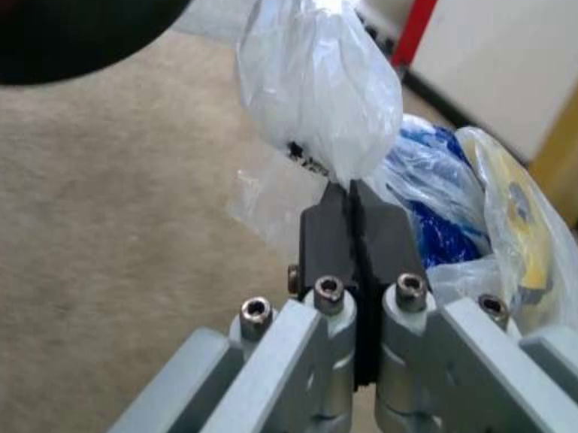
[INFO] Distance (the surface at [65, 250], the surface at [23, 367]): 7 centimeters
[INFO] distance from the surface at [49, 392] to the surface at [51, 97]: 24 centimeters
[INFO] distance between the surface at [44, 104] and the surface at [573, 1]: 105 centimeters
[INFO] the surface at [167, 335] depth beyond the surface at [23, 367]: 4 centimeters
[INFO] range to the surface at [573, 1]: 80 centimeters
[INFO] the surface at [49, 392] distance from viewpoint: 19 centimeters
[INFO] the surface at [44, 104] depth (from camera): 33 centimeters
